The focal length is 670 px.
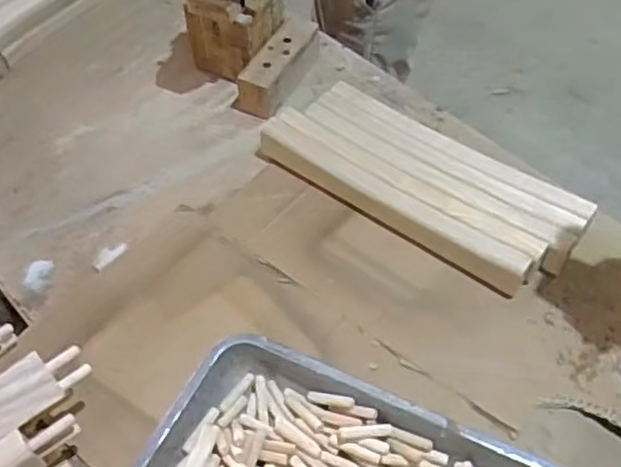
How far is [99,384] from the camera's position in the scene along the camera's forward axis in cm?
67.3

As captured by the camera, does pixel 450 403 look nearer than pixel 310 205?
Yes

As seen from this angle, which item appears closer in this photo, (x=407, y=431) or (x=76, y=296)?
(x=407, y=431)

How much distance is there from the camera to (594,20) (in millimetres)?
2136

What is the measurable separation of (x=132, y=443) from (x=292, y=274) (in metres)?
0.251

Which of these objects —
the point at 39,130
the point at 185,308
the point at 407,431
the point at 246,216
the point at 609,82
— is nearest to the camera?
the point at 407,431

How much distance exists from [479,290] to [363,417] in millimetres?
210

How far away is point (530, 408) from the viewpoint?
2.227 feet

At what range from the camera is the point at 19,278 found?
2.523 ft

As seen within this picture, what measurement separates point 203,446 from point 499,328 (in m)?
0.337

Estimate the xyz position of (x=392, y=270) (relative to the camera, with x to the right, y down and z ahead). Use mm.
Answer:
(94, 43, 767)

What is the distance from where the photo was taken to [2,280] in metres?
0.767

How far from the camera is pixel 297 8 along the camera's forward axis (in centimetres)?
122.1

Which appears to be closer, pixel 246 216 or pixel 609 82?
pixel 246 216

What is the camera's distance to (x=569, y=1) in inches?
85.50

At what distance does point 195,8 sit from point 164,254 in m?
0.340

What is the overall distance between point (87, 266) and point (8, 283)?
8.8 centimetres

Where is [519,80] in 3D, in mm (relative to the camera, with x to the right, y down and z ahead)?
(634, -462, 2027)

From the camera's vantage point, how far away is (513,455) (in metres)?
0.595

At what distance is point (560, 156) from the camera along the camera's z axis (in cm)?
179.4

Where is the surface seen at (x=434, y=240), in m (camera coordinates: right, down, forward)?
(0.143, 0.008, 0.772)

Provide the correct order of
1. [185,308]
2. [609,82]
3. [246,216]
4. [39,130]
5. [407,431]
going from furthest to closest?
1. [609,82]
2. [39,130]
3. [246,216]
4. [185,308]
5. [407,431]

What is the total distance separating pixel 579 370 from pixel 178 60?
696 mm
